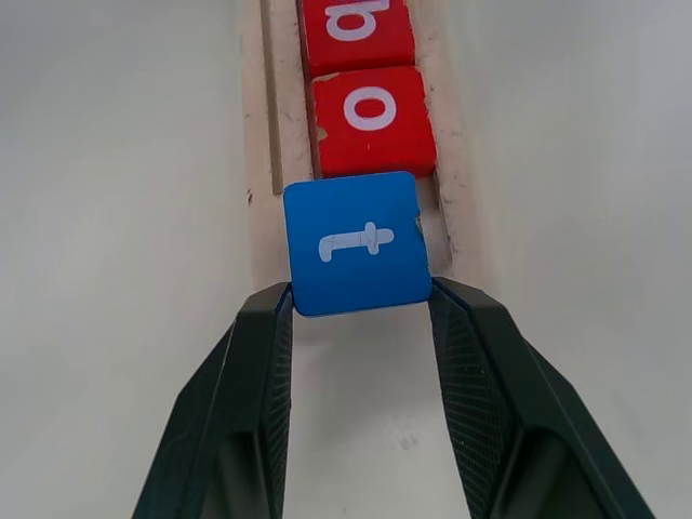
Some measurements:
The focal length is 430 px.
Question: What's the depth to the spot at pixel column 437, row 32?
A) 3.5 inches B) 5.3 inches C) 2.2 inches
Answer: B

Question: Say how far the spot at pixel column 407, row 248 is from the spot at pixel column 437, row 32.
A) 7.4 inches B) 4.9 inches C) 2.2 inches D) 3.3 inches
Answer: D

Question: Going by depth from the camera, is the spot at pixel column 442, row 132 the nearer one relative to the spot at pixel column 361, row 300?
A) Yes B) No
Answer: B

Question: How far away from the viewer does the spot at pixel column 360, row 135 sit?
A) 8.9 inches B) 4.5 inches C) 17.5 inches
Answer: B

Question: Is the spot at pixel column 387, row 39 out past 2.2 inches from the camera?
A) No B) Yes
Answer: B

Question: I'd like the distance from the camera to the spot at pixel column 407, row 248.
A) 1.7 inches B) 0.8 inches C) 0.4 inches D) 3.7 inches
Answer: D

